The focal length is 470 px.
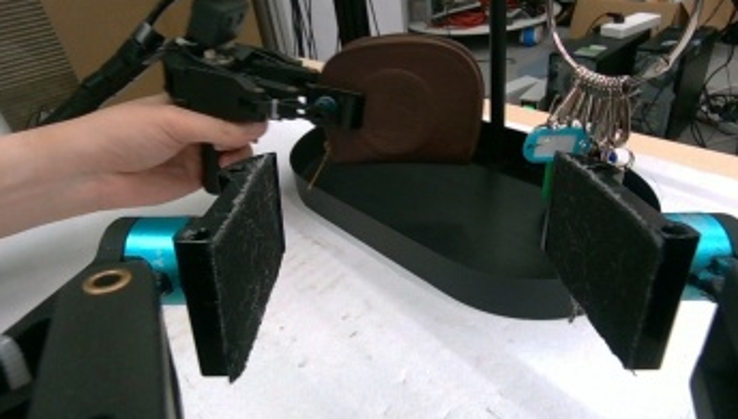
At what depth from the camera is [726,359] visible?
68 mm

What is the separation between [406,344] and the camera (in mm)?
251

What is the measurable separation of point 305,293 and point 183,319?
0.078 m

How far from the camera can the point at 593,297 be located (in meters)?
0.093

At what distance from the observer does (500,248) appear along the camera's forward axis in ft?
0.997

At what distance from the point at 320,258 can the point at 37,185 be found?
18.7 cm

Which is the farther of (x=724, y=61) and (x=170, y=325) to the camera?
(x=724, y=61)

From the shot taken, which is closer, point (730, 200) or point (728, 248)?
point (728, 248)

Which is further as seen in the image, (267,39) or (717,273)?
(267,39)

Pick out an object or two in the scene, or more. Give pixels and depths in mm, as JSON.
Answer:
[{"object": "thin black post", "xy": [498, 37], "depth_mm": 330}]

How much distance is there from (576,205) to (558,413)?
5.80 inches

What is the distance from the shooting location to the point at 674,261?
7.1 centimetres

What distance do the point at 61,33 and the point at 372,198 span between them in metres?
1.766

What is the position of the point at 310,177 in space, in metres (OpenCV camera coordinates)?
(-0.053, -0.029, 0.421)

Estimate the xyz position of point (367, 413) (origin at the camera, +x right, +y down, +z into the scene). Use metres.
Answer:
(0.000, 0.097, 0.221)

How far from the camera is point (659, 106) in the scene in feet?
4.923

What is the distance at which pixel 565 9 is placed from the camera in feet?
9.332

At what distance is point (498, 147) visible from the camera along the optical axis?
15.06 inches
